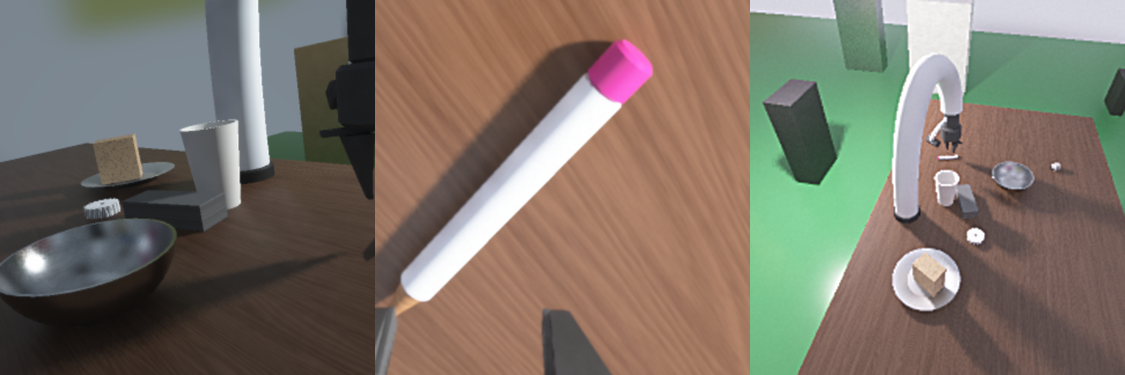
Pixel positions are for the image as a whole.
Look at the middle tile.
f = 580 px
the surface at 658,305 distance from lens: 6.5 inches
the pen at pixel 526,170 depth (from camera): 4.9 inches
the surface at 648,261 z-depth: 6.1 inches
